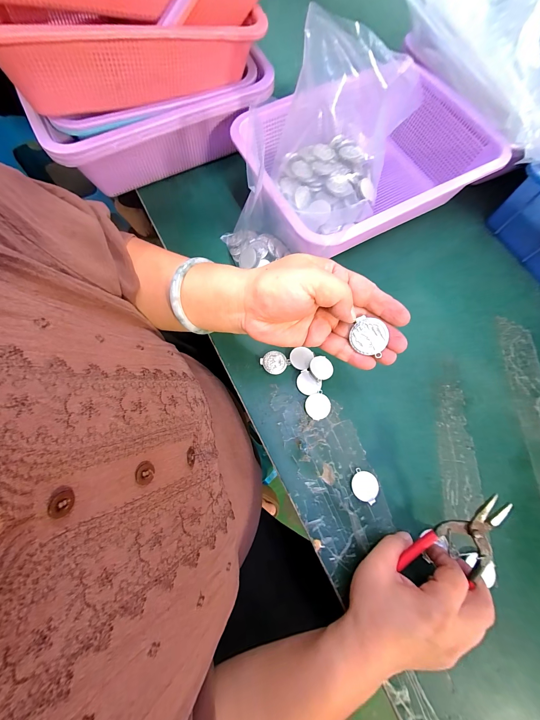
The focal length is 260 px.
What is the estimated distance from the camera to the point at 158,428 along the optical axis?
0.18 m

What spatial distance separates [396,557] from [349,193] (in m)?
0.41

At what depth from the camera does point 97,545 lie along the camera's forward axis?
0.14 metres

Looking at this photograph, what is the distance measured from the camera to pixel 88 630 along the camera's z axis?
127 millimetres

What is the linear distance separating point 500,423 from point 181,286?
0.38 m

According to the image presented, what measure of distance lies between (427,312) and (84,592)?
424 millimetres

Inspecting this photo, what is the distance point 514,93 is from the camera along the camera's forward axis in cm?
32.4

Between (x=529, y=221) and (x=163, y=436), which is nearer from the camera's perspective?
(x=163, y=436)

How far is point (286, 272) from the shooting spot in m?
0.18

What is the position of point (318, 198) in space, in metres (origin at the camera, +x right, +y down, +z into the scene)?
(0.064, -0.211, 0.349)

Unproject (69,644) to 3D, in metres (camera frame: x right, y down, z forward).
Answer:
(-0.097, 0.137, 0.120)

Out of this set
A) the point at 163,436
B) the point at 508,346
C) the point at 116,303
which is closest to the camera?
the point at 163,436

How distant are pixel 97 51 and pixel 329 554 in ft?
1.80

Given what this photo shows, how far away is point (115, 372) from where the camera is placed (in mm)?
169

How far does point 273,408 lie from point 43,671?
9.28 inches

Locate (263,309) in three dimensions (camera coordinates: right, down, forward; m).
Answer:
(-0.005, -0.037, 0.194)

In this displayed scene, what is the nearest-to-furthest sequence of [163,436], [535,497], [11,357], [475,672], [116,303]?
[11,357], [163,436], [116,303], [475,672], [535,497]

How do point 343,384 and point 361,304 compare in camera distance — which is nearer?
point 361,304

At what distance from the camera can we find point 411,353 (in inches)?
13.24

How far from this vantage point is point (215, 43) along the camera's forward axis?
298 millimetres

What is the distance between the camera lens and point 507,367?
331mm

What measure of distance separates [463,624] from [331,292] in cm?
27.6

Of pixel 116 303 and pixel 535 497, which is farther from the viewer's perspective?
pixel 535 497
